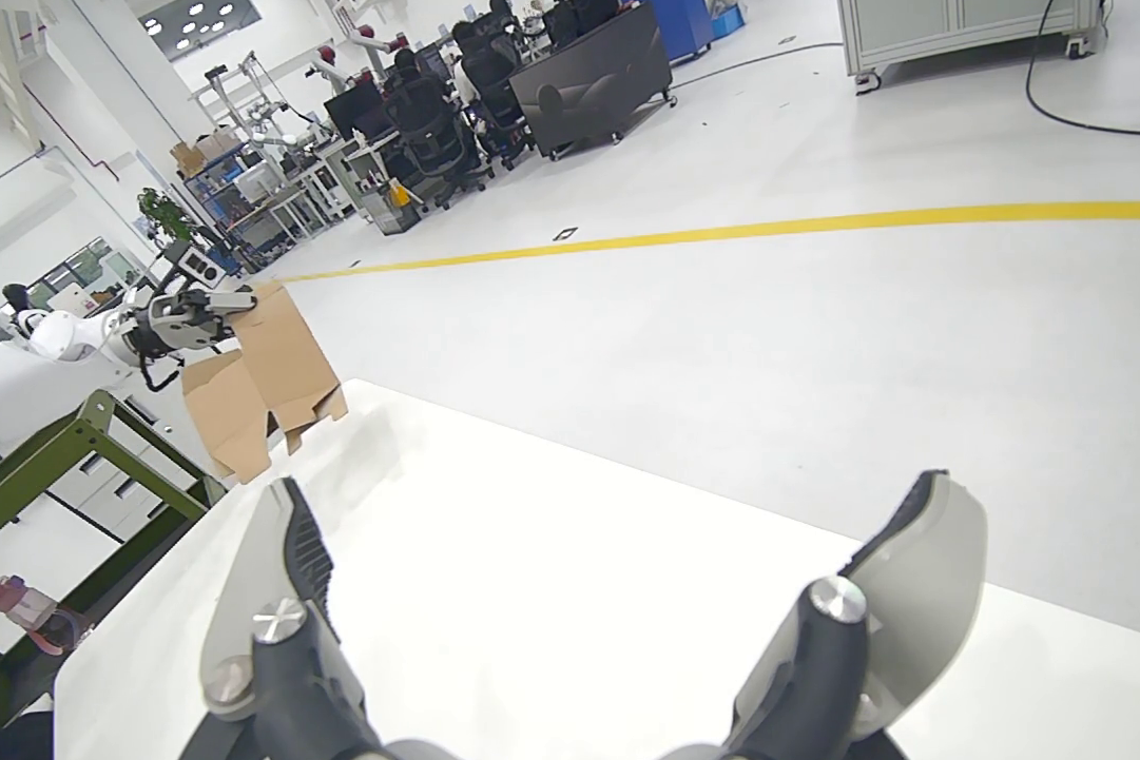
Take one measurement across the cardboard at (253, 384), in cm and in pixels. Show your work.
True size ≈ 16.8 cm
Opposite edges: (193, 421), (318, 346)
Size in pixels = √((318 - 193)² + (421 - 346)²) = 146 px
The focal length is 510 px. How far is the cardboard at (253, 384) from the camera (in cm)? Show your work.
Depth = focal length · true size / size in pixels = 510 · 16.8 / 146 = 58.7 cm
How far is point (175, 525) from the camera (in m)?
1.103
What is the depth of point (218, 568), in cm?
61.3
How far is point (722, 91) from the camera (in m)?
3.450
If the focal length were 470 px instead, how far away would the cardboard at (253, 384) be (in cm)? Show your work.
Depth = focal length · true size / size in pixels = 470 · 16.8 / 146 = 54.1 cm
